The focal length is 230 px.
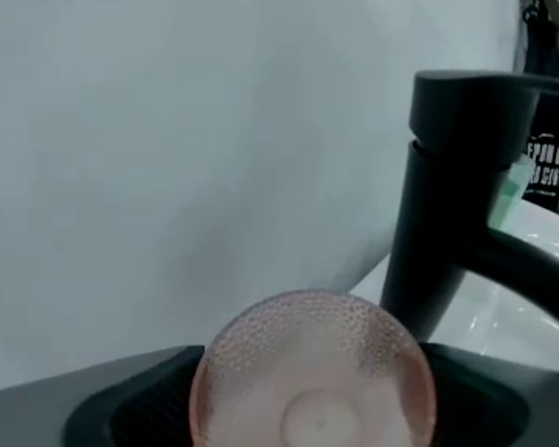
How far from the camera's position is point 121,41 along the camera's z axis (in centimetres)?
7.4

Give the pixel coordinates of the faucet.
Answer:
(474,218)

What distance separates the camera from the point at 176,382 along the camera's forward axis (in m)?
0.074

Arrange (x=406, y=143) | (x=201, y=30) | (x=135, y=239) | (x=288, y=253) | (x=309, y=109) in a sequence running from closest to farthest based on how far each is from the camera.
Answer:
(x=201, y=30) < (x=135, y=239) < (x=309, y=109) < (x=288, y=253) < (x=406, y=143)

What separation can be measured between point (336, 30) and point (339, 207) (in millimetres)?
130

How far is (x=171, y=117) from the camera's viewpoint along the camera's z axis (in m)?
0.100

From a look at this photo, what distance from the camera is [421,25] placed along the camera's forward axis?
161 mm

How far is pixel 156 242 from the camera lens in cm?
11.7

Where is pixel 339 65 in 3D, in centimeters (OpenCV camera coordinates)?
(3.8, -10.7, 13.7)

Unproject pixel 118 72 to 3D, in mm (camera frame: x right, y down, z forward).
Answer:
(-68, -63, 79)

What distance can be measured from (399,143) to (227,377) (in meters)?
0.233

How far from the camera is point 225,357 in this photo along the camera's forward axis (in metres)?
0.091

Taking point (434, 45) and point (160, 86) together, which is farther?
point (434, 45)

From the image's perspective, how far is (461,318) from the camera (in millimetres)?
209

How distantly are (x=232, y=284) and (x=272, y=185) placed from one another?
0.237 feet

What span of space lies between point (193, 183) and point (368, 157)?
14.3 cm

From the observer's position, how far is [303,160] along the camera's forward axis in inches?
5.98

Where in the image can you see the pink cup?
(314, 404)

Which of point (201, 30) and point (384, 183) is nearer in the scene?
point (201, 30)
